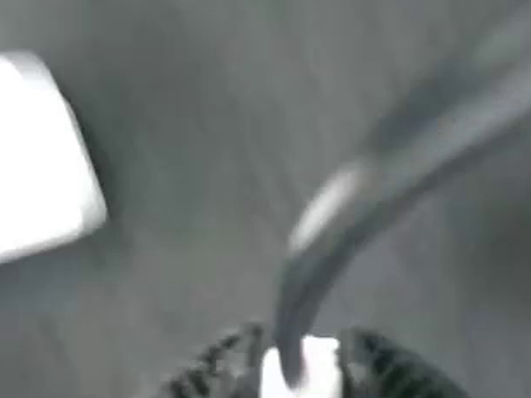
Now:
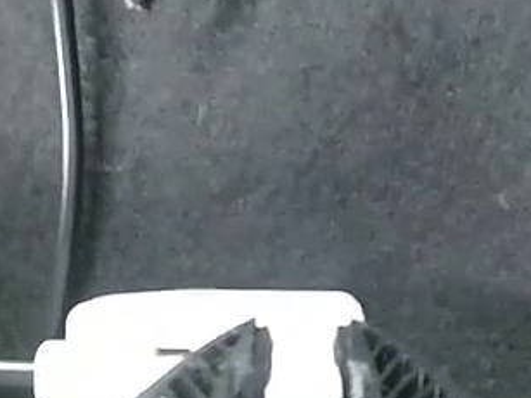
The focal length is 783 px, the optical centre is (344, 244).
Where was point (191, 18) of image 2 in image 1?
out of view
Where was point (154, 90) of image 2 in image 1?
out of view
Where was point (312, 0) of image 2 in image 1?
out of view
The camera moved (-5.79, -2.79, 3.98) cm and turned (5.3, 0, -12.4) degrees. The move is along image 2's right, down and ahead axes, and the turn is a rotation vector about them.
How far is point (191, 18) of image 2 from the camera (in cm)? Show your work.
In image 1: out of view, so can't triangulate
Estimated depth ≈ 13.7 cm
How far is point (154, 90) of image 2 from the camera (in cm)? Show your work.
In image 1: out of view, so can't triangulate
Estimated depth ≈ 14.0 cm
